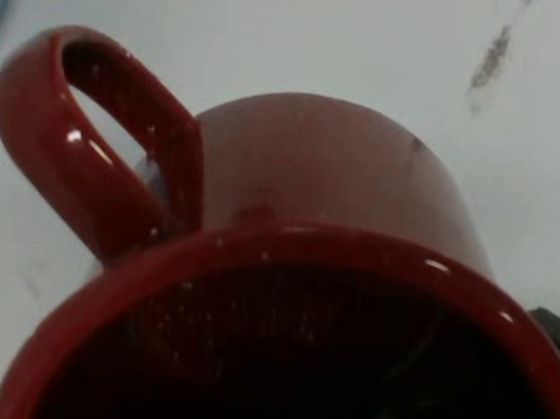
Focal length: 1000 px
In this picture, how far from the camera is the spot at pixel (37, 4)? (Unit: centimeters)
35.0 centimeters.
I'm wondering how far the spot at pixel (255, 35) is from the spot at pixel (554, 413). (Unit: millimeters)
214 millimeters.
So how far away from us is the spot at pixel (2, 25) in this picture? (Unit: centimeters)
35.3 centimeters.
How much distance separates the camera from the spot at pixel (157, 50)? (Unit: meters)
0.343 meters.
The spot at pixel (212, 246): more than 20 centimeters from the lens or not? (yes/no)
No.
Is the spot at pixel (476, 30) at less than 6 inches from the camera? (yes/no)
No.
